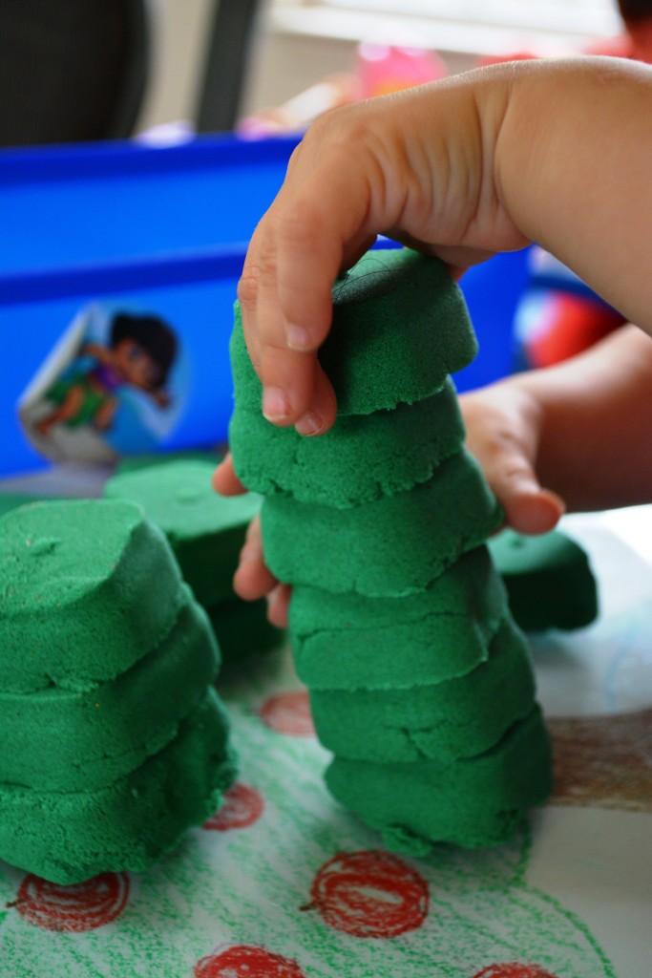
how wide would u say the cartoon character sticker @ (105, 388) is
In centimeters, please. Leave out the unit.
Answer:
6.0
